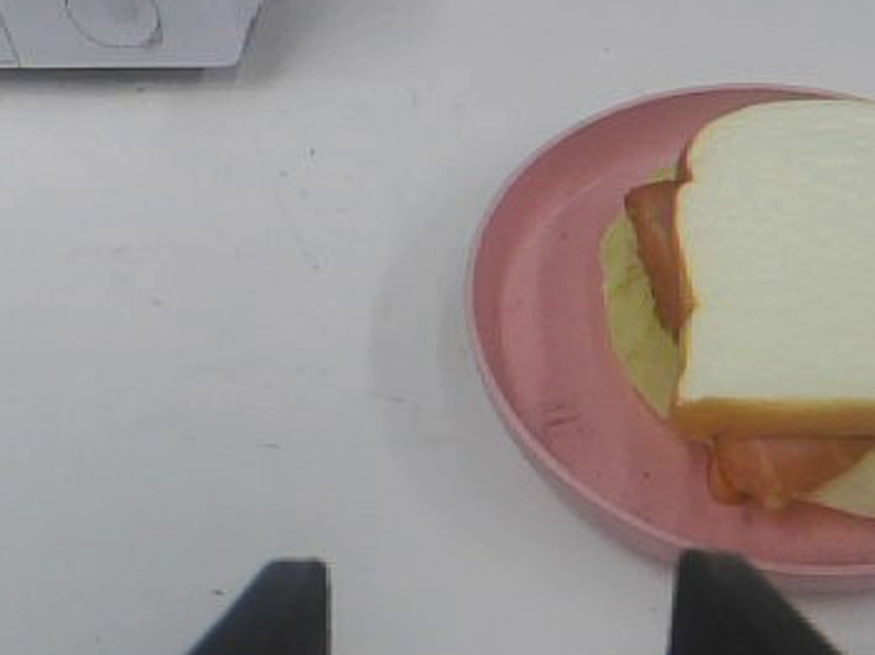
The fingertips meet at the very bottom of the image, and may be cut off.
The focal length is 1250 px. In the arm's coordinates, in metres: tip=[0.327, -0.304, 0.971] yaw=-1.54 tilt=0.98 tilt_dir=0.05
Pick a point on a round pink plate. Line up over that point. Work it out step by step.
Round pink plate: at (535, 304)
Going straight down, the gripper lands: below the picture
Offset right in the picture: about 0.013 m
Offset up in the picture: about 0.221 m
Picture right, in the arm's axes = (cos(yaw), sin(yaw)) = (cos(-1.54), sin(-1.54)) = (0.031, -1.000)
Picture up, in the arm's axes = (-sin(yaw), cos(yaw)) = (1.000, 0.031)
Move = offset right * picture right + offset up * picture up = 0.013 * (0.031, -1.000) + 0.221 * (1.000, 0.031) = (0.221, -0.006) m
Goal = tip + move = (0.327, -0.304) + (0.221, -0.006) = (0.548, -0.310) m
Distance to move = sqrt(0.221^2 + (-0.006)^2) = 0.221 m
Already lined up (within 0.02 m)? 0.221 >= 0.02, so no
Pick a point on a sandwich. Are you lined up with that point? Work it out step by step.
Sandwich: at (836, 282)
Going straight down, the gripper lands: below the picture
Offset right in the picture: about 0.106 m
Offset up in the picture: about 0.194 m
Picture right, in the arm's axes = (cos(yaw), sin(yaw)) = (cos(-1.54), sin(-1.54)) = (0.031, -1.000)
Picture up, in the arm's axes = (-sin(yaw), cos(yaw)) = (1.000, 0.031)
Move = offset right * picture right + offset up * picture up = 0.106 * (0.031, -1.000) + 0.194 * (1.000, 0.031) = (0.197, -0.100) m
Goal = tip + move = (0.327, -0.304) + (0.197, -0.100) = (0.524, -0.404) m
Distance to move = sqrt(0.197^2 + (-0.100)^2) = 0.221 m
Lined up (within 0.02 m)? 0.221 >= 0.02, so no
